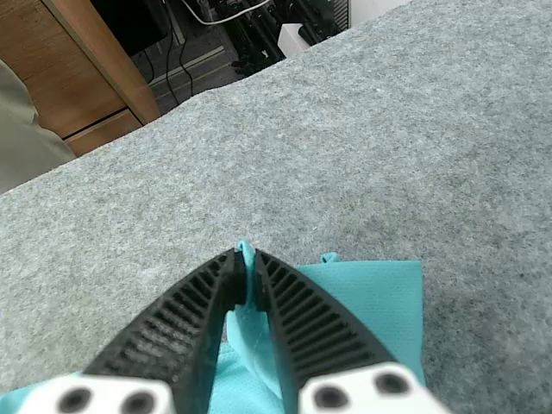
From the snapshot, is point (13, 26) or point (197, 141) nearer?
point (197, 141)

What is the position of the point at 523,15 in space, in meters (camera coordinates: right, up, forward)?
(0.133, 0.098, 0.205)

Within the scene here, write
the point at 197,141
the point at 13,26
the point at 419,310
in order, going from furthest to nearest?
the point at 13,26 → the point at 197,141 → the point at 419,310

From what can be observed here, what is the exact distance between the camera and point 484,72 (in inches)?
7.88

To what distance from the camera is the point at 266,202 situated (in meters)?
0.204

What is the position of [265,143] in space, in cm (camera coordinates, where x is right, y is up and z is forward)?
(-0.3, 3.2, 21.8)

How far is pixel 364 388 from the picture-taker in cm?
7.7

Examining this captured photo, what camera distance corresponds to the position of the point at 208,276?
12.1 centimetres

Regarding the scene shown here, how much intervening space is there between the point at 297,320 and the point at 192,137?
15.5cm

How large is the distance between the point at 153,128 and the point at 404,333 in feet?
0.594

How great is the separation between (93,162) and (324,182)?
142 mm

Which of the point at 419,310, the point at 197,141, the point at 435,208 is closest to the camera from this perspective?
the point at 419,310

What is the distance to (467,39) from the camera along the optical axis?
21.0 centimetres

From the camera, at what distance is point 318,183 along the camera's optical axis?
0.201 m

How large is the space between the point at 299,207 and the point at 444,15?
136 millimetres

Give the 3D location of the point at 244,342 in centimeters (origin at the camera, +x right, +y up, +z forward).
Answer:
(-0.9, -4.8, 13.5)

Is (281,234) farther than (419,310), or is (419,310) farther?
(281,234)

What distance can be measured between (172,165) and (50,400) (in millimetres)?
165

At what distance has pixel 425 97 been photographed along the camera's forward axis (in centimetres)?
20.4

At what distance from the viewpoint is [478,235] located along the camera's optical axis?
0.559 feet

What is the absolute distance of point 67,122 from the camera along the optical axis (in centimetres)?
73.8

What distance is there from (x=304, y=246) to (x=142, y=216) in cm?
9.2
